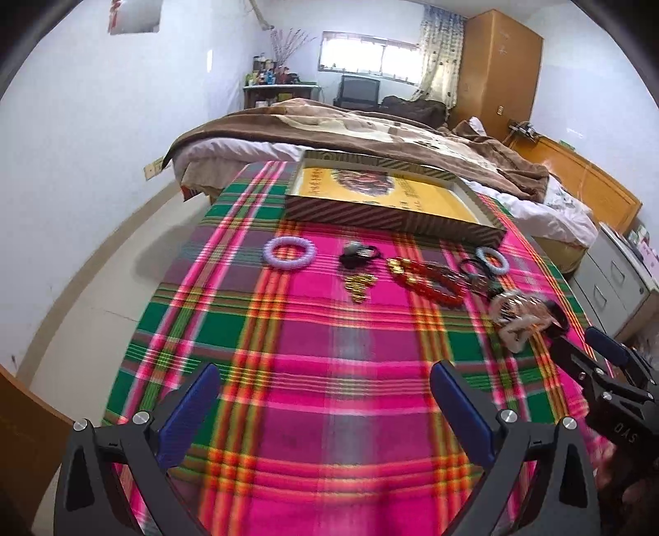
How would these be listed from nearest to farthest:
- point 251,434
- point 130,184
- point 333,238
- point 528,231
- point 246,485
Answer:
1. point 246,485
2. point 251,434
3. point 333,238
4. point 528,231
5. point 130,184

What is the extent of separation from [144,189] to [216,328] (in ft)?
4.948

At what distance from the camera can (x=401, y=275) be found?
0.806 feet

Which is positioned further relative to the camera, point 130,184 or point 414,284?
point 130,184

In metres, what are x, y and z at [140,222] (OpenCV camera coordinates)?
(-1.092, -0.390, 1.152)

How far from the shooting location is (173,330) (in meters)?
0.181

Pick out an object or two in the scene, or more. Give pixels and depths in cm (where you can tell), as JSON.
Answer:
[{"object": "pink-and-green plaid cloth", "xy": [330, 330], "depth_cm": 19.9}, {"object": "lilac spiral hair ring", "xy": [289, 252]}]

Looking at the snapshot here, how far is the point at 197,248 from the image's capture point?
0.256m

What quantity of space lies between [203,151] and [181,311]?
714 mm

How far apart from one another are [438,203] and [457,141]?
164.1cm

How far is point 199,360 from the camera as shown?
16.6 centimetres

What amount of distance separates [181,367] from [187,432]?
106 millimetres

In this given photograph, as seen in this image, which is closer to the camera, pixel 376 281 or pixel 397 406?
pixel 397 406

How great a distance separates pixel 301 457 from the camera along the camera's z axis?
12.9 centimetres

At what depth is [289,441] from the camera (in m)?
0.136

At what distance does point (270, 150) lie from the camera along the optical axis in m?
0.684

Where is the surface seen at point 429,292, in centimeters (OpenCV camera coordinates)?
(10.2, 0.4, 23.6)

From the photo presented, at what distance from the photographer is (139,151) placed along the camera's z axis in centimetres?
98.0
